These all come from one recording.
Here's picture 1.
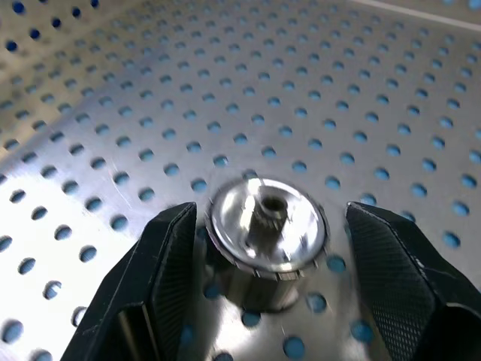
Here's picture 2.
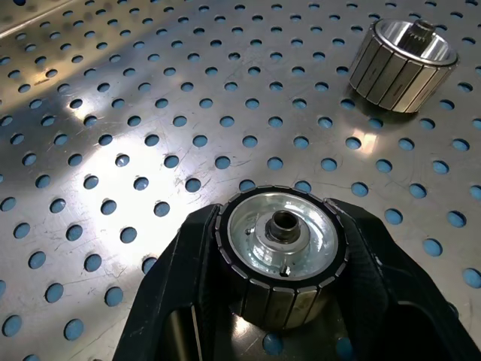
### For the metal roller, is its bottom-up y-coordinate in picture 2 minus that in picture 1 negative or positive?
positive

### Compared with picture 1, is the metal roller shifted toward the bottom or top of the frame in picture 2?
top

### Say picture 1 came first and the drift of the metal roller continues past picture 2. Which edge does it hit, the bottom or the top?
the top

